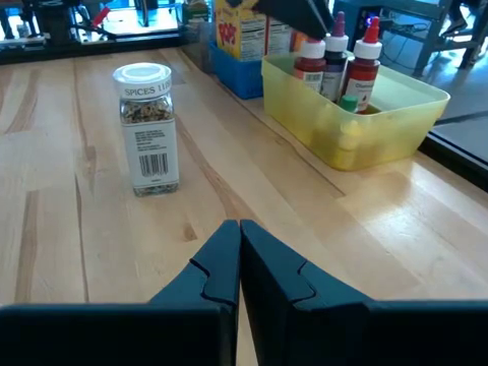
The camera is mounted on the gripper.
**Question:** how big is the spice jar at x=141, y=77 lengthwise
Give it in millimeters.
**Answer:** approx. 111 mm

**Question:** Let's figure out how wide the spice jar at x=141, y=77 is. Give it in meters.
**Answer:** approx. 0.041 m

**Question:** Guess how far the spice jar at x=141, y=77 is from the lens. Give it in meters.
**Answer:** approx. 0.244 m

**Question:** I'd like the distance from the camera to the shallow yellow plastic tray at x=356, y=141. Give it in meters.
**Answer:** approx. 0.309 m

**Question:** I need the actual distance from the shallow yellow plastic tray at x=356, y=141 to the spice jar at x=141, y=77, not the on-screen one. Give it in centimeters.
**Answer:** approx. 20.1 cm

